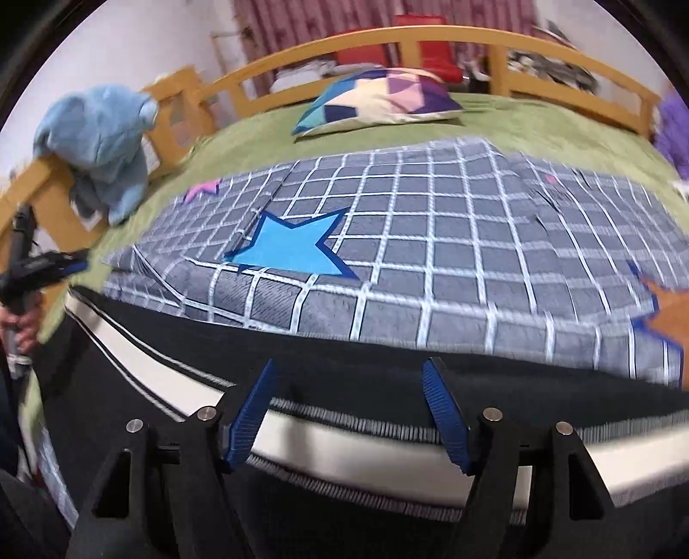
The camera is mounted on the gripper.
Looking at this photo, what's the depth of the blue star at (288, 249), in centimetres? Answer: The distance between the camera and the blue star at (288, 249) comes out to 25.5 cm.
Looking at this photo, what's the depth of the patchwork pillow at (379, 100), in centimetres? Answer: The distance between the camera and the patchwork pillow at (379, 100) comes out to 43.8 cm.
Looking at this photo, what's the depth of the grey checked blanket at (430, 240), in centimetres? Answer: The distance between the camera and the grey checked blanket at (430, 240) comes out to 22.7 cm.
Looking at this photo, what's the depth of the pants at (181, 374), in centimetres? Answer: The distance between the camera and the pants at (181, 374) comes out to 15.4 cm.
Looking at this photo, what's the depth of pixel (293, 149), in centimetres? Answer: The distance between the camera and pixel (293, 149) comes out to 47.9 cm.
